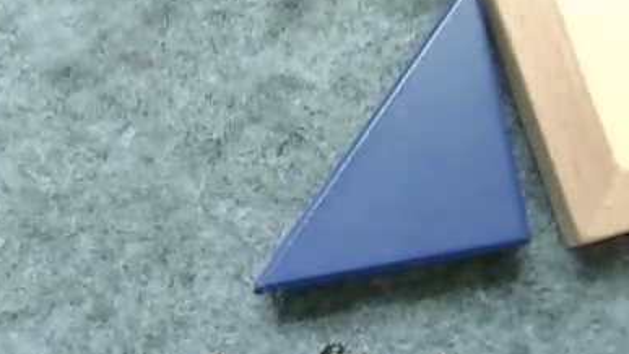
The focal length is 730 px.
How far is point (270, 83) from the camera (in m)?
0.14
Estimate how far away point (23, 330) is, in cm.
14.4
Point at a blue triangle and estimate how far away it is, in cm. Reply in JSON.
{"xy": [421, 192], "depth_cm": 12.5}
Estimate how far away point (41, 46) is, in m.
0.15
